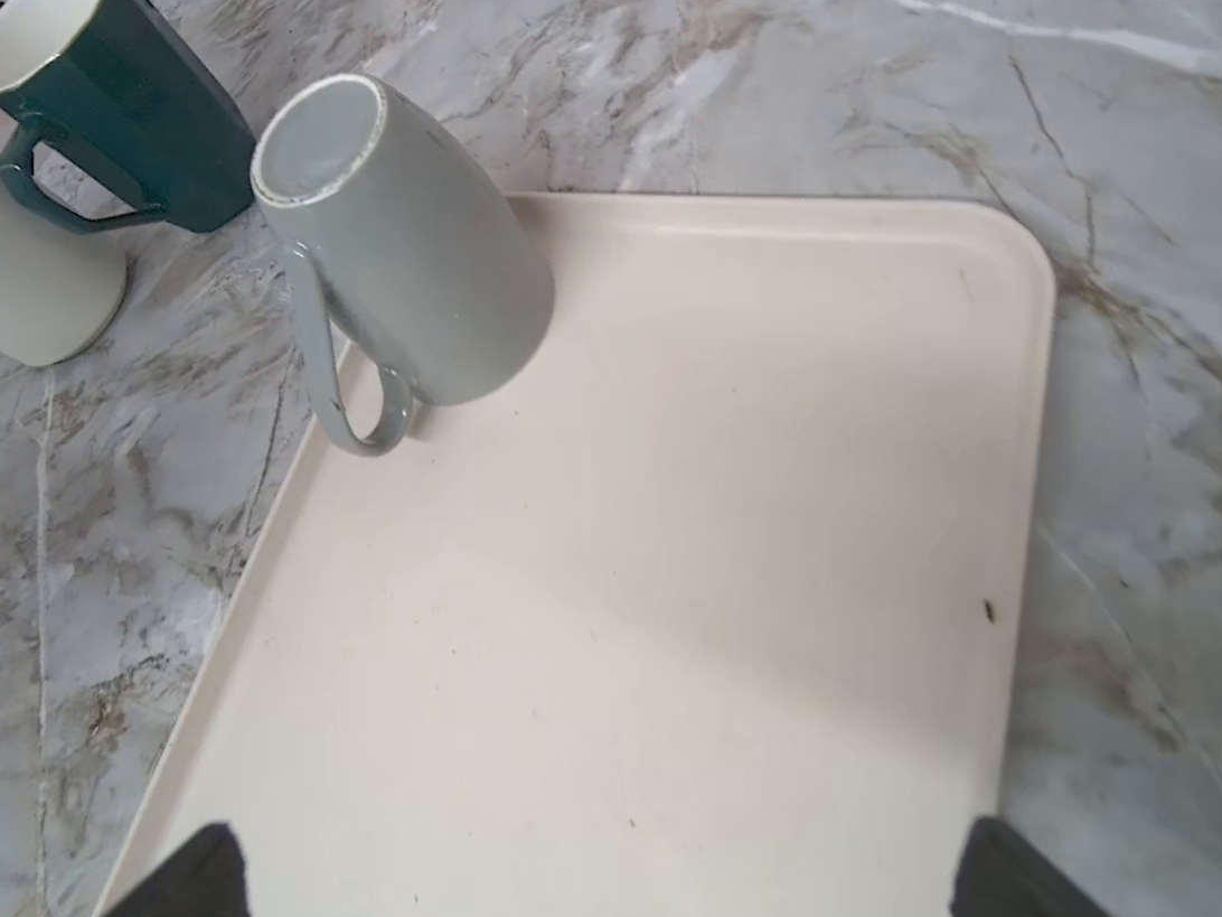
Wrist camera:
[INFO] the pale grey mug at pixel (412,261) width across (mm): 80
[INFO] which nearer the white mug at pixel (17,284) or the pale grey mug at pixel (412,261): pale grey mug
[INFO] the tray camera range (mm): 241
